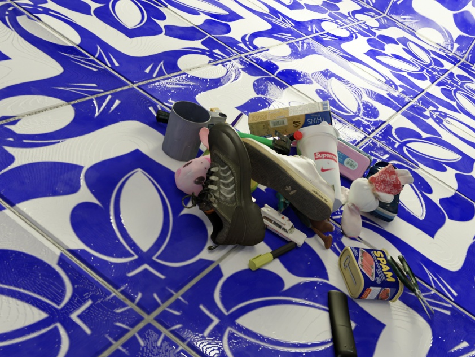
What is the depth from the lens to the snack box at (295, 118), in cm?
129.5
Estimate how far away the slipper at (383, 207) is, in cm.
130.0
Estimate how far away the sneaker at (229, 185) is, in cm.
96.0
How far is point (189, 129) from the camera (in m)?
1.087
